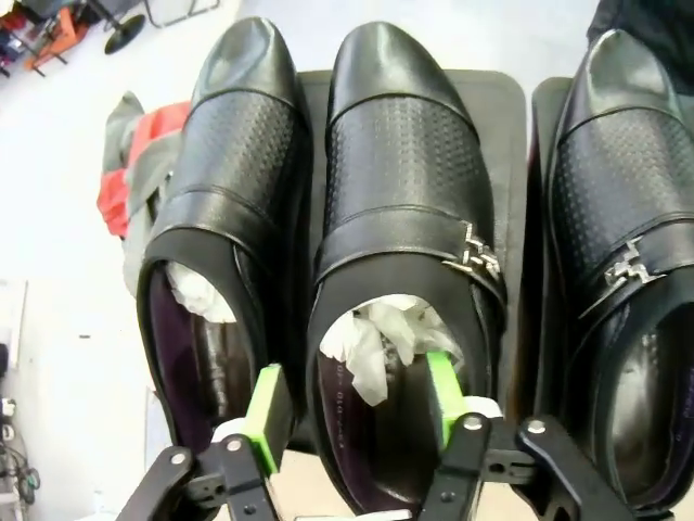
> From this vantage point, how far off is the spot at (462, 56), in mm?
1352 mm
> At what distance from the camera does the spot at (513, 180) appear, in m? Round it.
0.21 m
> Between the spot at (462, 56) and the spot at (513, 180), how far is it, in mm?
1423 mm
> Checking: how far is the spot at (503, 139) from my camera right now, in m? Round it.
0.21 m
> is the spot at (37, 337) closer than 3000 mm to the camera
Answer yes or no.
Yes
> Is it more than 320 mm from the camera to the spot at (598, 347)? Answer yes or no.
No
